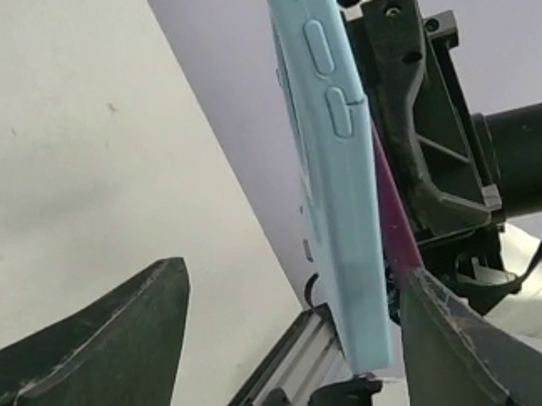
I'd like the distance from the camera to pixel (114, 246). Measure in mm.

Roughly 605 millimetres

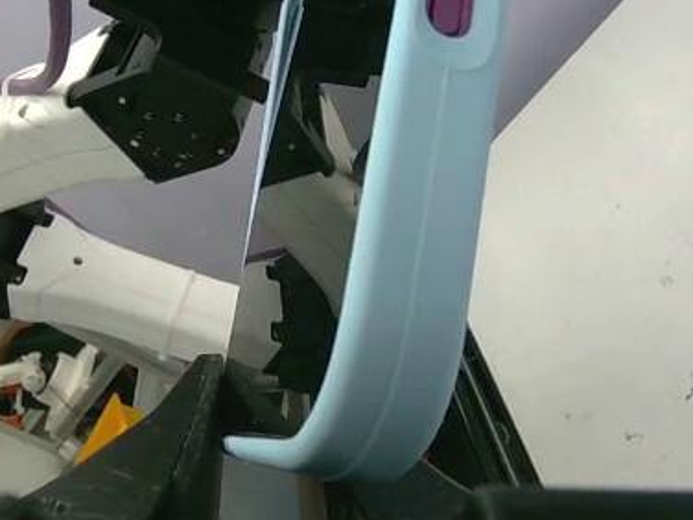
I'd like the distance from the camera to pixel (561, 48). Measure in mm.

Roughly 740 millimetres

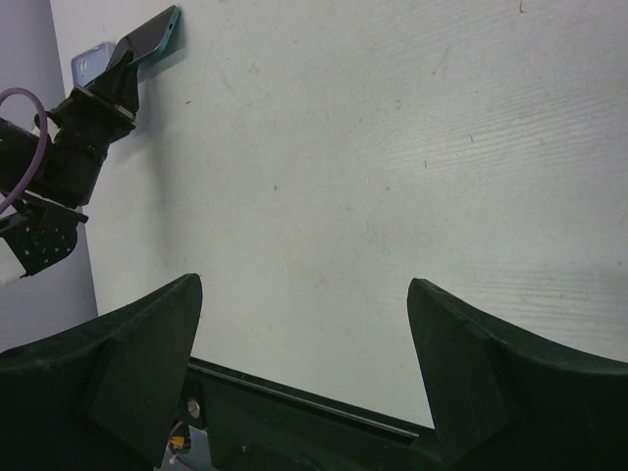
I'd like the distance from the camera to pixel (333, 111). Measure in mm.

Roughly 349 millimetres

